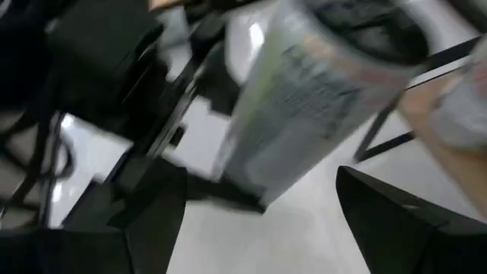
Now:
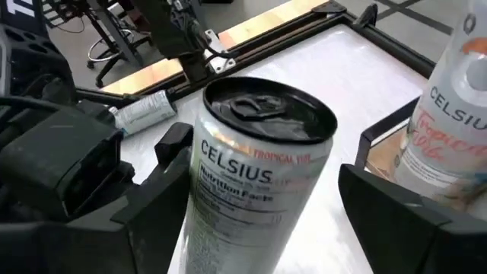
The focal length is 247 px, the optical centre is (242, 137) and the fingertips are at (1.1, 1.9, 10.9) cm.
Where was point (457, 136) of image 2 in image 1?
out of view
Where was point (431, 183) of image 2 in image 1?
[476, 130]
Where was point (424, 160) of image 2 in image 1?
[476, 100]
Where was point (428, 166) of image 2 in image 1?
[478, 107]
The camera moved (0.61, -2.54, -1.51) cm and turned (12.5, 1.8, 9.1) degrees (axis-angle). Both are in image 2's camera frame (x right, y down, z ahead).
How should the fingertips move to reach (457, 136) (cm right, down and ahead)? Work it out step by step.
Match in image 1: out of view, so can't triangulate
Depth by eye ≈ 13.2 cm
Right of the camera ≈ 11.7 cm
Down from the camera ≈ 0.0 cm
Offset = (right, down, depth) - fingertips = (11.7, 0.0, 13.2) - (1.1, 1.9, 10.9) = (10.6, -1.9, 2.3) cm
If I closed now, would that point be between the fingertips? no
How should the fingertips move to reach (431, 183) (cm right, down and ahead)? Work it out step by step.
Match in image 1: (476, 130)
Lens distortion: small
With the camera's turn undone = (476, 130) rotated by (-12.5, -1.8, -9.1) degrees = (462, 148)
Disparity in y = 148 - 183 = -35 px
Pixels from centre = 148 - 137 = 11 px
Depth = (focal length * move down - pixels from centre * move ahead) / disparity = (247 * (-2.54) - 11 * (-1.51)) / (-35) = (-627.38 - (-16.61)) / (-35) = -610.77 / (-35) = 17.5 cm
Right of the camera ≈ 13.6 cm
Down from the camera ≈ 3.3 cm
Offset = (right, down, depth) - fingertips = (13.6, 3.3, 17.5) - (1.1, 1.9, 10.9) = (12.5, 1.4, 6.6) cm
If I closed now, would that point be between the fingertips? no
